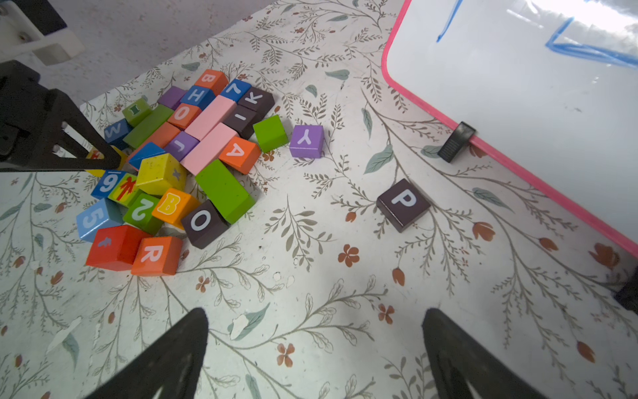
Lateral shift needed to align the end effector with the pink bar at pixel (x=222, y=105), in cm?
11.2 centimeters to the left
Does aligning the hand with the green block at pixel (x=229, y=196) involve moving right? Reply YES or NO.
NO
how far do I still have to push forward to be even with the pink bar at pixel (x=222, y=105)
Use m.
0.216 meters
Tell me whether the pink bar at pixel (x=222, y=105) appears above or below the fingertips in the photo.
above
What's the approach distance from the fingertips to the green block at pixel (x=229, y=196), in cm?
12.1 centimeters
